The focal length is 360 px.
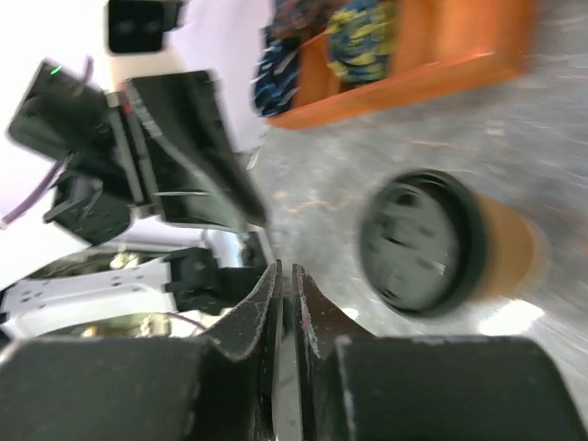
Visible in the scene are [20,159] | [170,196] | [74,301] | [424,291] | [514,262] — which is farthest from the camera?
[20,159]

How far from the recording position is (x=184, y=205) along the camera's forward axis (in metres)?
0.26

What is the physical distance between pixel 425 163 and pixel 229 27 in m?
0.43

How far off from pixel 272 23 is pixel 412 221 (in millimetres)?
373

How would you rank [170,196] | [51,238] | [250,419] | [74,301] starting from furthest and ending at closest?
[74,301] > [51,238] > [170,196] > [250,419]

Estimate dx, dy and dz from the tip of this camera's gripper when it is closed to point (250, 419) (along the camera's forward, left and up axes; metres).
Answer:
(-0.081, 0.006, -0.017)

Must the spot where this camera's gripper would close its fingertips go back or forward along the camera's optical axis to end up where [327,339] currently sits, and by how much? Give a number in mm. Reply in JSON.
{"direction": "back", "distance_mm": 73}

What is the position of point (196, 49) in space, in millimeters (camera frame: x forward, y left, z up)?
(591, 159, 285)

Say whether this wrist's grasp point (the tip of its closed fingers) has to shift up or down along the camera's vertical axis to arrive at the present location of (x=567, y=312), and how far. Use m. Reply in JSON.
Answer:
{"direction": "down", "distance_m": 0.036}

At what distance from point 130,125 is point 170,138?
0.05m

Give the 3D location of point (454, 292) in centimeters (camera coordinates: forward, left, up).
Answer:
(19.1, -8.6, -3.8)

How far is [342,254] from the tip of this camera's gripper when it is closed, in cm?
27.7

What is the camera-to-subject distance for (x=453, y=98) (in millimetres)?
310

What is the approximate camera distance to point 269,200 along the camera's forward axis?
0.60 meters

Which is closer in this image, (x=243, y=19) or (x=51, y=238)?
(x=51, y=238)

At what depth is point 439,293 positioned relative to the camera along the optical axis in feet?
0.62

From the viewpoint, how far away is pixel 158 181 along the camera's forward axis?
25.2 cm

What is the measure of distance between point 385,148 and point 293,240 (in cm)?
20.0

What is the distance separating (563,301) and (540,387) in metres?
0.24

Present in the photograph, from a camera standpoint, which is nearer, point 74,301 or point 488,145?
point 488,145

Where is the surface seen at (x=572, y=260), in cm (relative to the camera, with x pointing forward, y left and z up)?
(22.2, -17.5, -2.4)

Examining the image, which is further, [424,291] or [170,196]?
[170,196]

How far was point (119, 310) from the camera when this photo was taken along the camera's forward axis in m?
0.47

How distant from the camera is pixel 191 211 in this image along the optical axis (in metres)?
0.26

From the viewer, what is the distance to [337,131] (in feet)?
1.49

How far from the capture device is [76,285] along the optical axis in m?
0.45

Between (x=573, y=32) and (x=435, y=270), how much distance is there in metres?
0.19
